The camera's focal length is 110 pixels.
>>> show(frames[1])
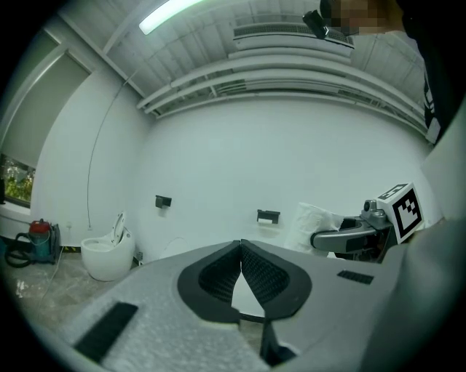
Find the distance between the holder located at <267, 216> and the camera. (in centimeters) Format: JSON {"answer_cm": 86}
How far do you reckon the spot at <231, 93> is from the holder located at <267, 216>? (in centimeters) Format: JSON {"answer_cm": 167}
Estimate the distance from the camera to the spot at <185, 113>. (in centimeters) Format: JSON {"answer_cm": 157}
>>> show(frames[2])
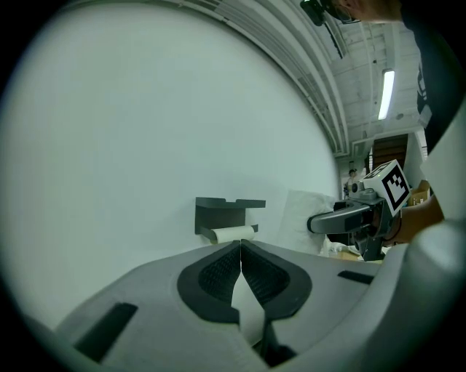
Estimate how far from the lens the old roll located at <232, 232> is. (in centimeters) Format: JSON {"answer_cm": 24}
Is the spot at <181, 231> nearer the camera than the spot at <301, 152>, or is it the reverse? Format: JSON {"answer": "spot at <181, 231>"}
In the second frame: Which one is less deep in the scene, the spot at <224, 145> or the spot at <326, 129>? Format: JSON {"answer": "spot at <224, 145>"}
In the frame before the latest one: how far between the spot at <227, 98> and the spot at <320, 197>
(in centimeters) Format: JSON {"answer_cm": 164}
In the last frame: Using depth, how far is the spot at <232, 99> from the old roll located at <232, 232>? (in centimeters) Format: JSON {"answer_cm": 49}
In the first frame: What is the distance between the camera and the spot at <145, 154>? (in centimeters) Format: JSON {"answer_cm": 159}
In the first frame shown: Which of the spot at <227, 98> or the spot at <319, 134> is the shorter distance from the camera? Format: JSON {"answer": "spot at <319, 134>"}
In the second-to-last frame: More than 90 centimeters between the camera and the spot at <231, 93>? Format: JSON {"answer": true}
